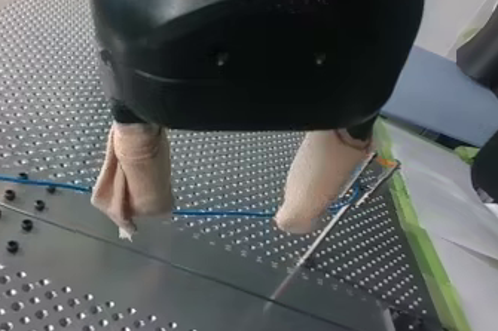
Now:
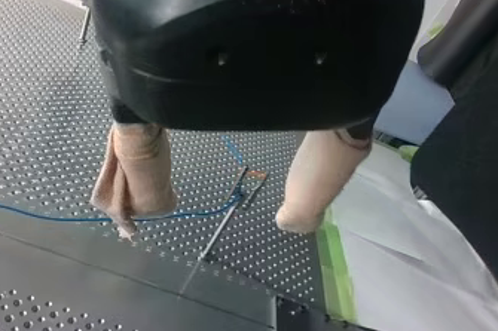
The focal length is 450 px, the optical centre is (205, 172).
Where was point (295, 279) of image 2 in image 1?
[400, 289]
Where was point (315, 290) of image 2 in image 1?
[424, 300]
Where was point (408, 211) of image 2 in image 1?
[479, 215]
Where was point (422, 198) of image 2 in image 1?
[488, 201]
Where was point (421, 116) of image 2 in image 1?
[472, 117]
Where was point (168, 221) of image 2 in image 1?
[257, 223]
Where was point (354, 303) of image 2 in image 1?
[465, 315]
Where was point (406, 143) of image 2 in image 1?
[464, 144]
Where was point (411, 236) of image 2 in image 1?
[494, 241]
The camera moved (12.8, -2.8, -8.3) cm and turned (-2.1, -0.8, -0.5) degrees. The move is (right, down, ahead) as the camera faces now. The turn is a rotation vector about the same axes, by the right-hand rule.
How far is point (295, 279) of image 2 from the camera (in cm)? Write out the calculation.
Match in image 1: (400, 289)
Lens distortion: small
Without the rotation = (400, 289) rotated by (2.1, 0.8, 0.5) degrees = (405, 274)
Shift in x = 405 − 295 = 110 px
Pixels from centre = 405 − 205 = 200 px
Depth = (focal length × move right − pixels from centre × move ahead) ÷ shift = (450 × 12.8 − 200 × (-8.3)) ÷ 110 = (5760 − (-1660)) ÷ 110 = 7420 ÷ 110 = 67.5 cm
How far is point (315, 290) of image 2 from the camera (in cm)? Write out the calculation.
Match in image 1: (424, 300)
Lens distortion: small
Without the rotation = (424, 300) rotated by (2.1, 0.8, 0.5) degrees = (429, 285)
Shift in x = 429 − 315 = 114 px
Pixels from centre = 429 − 205 = 224 px
Depth = (focal length × move right − pixels from centre × move ahead) ÷ shift = (450 × 12.8 − 224 × (-8.3)) ÷ 114 = (5760 − (-1859.2)) ÷ 114 = 7619.2 ÷ 114 = 66.8 cm
